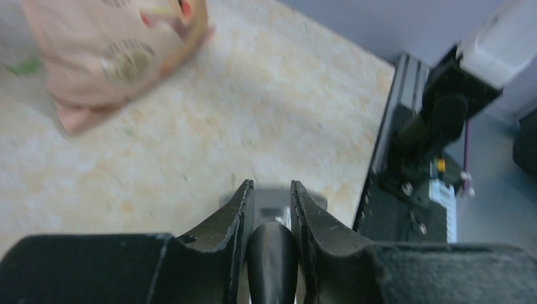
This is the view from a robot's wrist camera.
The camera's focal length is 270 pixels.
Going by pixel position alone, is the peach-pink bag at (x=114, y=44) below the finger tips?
no
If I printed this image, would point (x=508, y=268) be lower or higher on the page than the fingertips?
lower
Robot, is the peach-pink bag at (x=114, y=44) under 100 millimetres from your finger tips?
no
